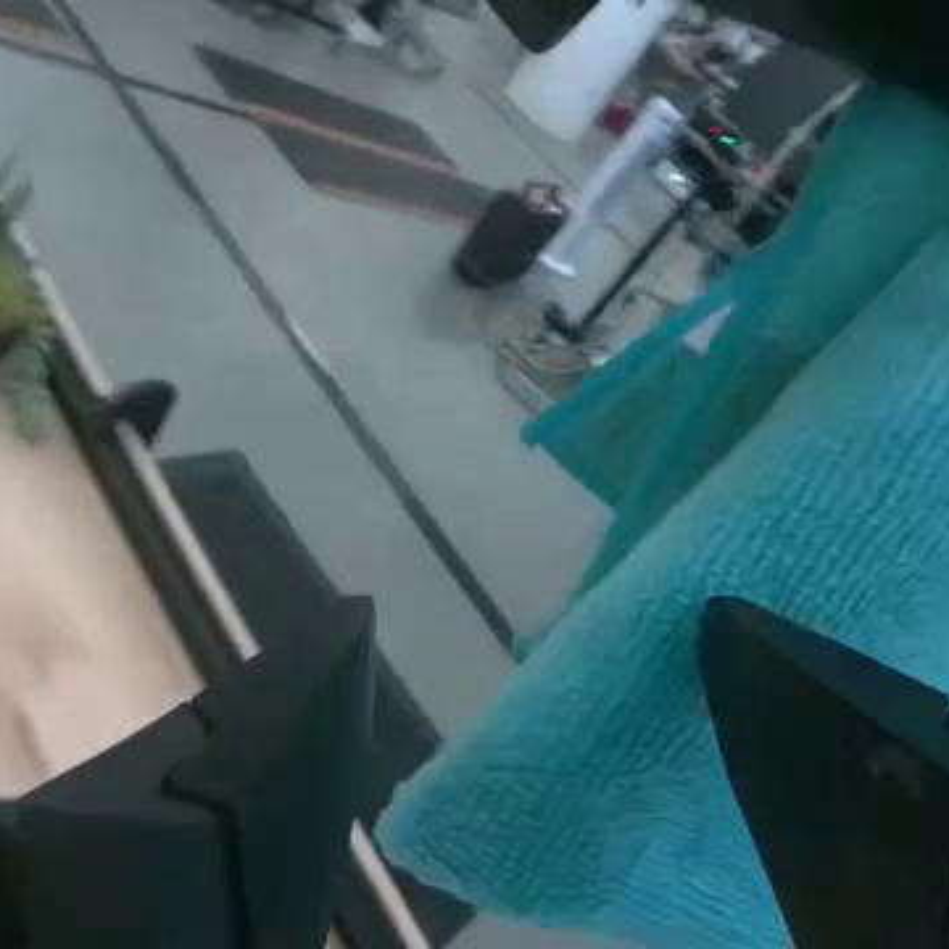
Shift needed to aim at the hanging cloth at pixel [852, 502], excluding any forward motion? I need it in cm. Reply in plain English. 3.9 cm right and 1.5 cm up to line up with the hanging cloth at pixel [852, 502].
Find the depth of the hanging cloth at pixel [852, 502]. I need it in cm. Reply in plain English. About 10.8 cm from the camera.
